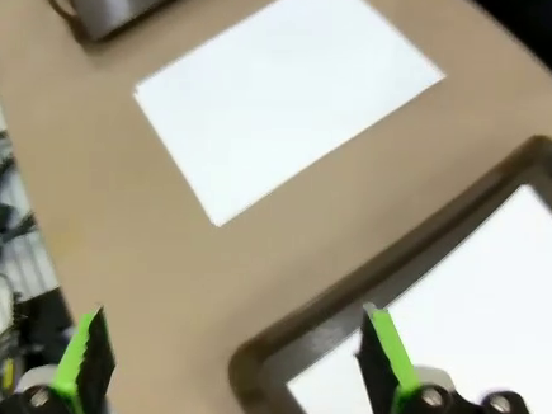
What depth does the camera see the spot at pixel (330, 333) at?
398mm
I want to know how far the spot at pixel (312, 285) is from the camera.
422mm
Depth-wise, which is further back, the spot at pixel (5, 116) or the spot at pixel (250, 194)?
The spot at pixel (5, 116)
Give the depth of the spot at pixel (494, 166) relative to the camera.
430mm
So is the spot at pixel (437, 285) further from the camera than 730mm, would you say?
No
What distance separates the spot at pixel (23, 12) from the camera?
642mm
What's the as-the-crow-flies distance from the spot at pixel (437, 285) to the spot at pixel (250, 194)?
202mm
